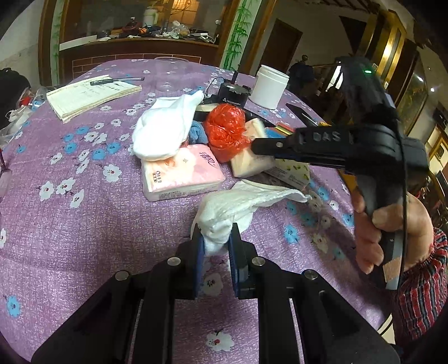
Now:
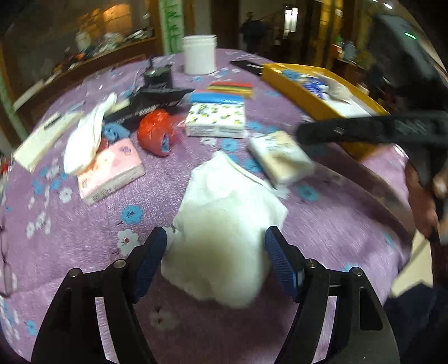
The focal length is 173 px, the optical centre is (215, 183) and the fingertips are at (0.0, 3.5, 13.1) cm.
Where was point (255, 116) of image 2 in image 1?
[315, 175]
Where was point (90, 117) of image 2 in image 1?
[178, 105]
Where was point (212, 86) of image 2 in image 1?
[280, 127]
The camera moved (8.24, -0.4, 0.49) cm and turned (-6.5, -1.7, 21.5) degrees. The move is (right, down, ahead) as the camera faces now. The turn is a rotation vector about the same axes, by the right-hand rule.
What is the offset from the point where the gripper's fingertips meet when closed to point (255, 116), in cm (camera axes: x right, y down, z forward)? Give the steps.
Match in image 1: (315, 175)
Lens distortion: too large to triangulate
Estimated depth ~ 24.3 cm
Right of the camera ~ 6.2 cm
Down from the camera ~ -10.3 cm
Offset = (right, down, depth) - fingertips = (6.2, -10.3, 24.3) - (0.0, 3.5, 13.1) = (6.2, -13.8, 11.2) cm
Would closing now pinch that exact spot? no
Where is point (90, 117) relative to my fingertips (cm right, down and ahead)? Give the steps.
Match in image 1: (178, 105)
Lens distortion: too large to triangulate
Estimated depth ~ 15.2 cm
Right of the camera ~ -14.6 cm
Down from the camera ~ -7.7 cm
Offset = (right, down, depth) - fingertips = (-14.6, -7.7, 15.2) - (0.0, 3.5, 13.1) = (-14.6, -11.2, 2.1) cm
Would closing now pinch that exact spot? no
